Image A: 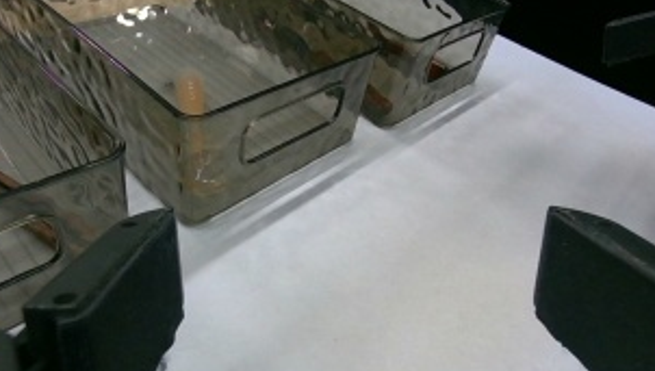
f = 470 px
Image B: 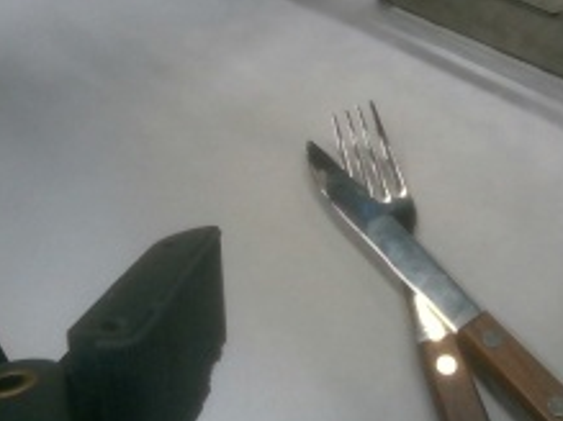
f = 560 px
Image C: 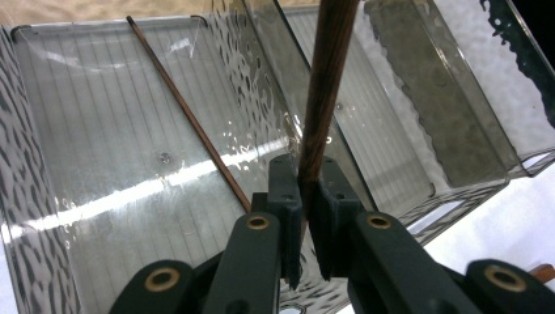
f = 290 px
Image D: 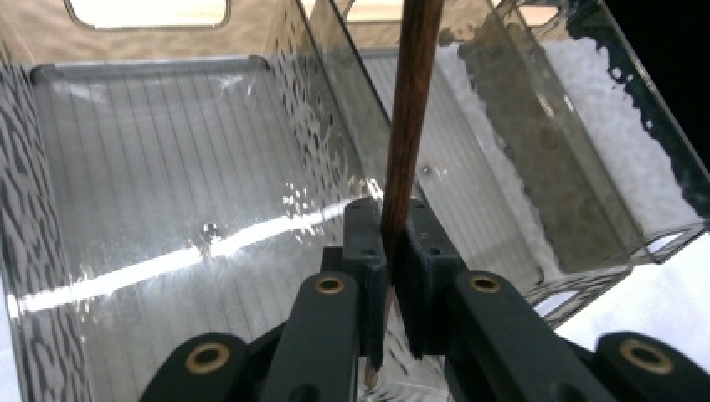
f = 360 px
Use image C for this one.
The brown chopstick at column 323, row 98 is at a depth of 6.8 cm.
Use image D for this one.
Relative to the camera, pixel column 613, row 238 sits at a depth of 26.4 cm.
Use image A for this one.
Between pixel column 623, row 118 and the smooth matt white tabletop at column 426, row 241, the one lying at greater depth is pixel column 623, row 118.
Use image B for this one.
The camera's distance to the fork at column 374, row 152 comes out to 24.3 cm.
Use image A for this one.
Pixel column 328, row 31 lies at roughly 33.1 cm from the camera.
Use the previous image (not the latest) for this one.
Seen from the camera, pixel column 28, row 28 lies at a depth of 21.1 cm.
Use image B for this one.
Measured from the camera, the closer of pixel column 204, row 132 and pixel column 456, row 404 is pixel column 456, row 404.
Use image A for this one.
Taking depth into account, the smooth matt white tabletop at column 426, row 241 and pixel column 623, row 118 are 30.3 cm apart.
